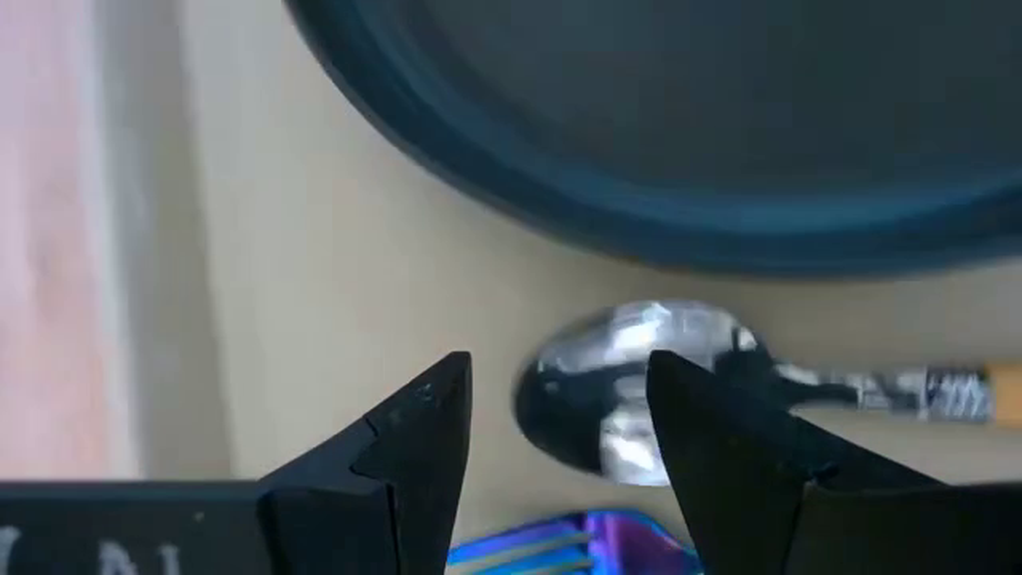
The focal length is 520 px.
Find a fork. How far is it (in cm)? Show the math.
Location: (583, 542)
Edge pixels: (471, 541), (677, 541)
Span in pixels = 677 − 471 = 206 px
Physical span ≈ 5.4 cm
Distance from the camera = focal length × physical span ÷ span in pixels = 520 × 5.4 ÷ 206 = 13.6 cm
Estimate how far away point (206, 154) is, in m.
0.17
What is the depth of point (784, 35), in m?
0.12
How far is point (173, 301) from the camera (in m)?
0.15
